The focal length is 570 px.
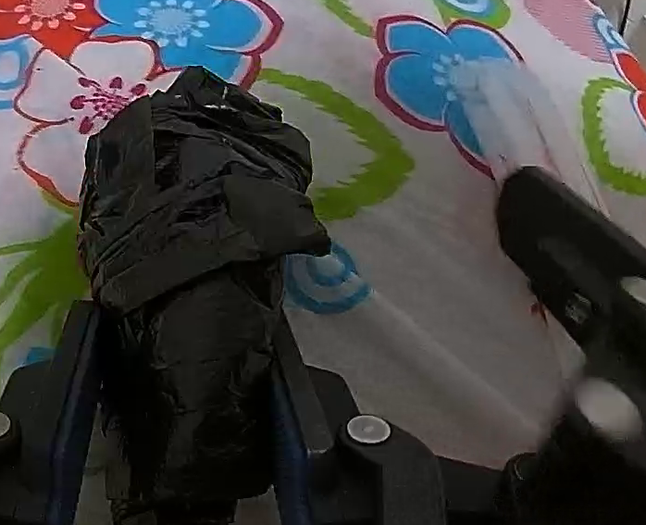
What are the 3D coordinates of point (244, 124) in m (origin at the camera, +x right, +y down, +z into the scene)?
(-0.018, -0.032, 0.130)

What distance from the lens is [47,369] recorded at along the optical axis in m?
0.09

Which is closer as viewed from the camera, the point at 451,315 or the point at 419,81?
the point at 451,315

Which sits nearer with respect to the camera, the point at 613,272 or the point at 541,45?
the point at 613,272

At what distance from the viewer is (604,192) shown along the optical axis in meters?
0.20

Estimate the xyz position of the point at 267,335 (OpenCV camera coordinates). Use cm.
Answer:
(-1.0, 1.3, 10.3)

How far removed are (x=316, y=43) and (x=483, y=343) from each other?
0.12 meters

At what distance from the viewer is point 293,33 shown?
7.82 inches

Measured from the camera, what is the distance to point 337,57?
197 millimetres

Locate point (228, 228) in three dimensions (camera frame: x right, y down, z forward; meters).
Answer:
(-0.017, -0.006, 0.102)

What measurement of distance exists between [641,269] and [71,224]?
0.440ft

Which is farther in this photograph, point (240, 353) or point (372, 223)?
point (372, 223)

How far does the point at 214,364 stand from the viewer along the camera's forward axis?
0.10 m

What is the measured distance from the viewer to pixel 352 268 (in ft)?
0.51

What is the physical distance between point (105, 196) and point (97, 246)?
0.01m

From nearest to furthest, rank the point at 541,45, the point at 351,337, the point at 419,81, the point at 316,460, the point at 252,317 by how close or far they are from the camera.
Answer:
the point at 316,460, the point at 252,317, the point at 351,337, the point at 419,81, the point at 541,45

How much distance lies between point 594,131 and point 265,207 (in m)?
0.17

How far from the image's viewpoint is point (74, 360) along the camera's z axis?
0.09 m

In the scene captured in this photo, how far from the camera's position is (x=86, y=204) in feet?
0.39

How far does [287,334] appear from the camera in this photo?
0.11 meters

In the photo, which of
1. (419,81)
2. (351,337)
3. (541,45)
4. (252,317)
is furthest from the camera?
(541,45)

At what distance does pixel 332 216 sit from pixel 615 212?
0.11 m

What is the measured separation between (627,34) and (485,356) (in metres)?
0.58
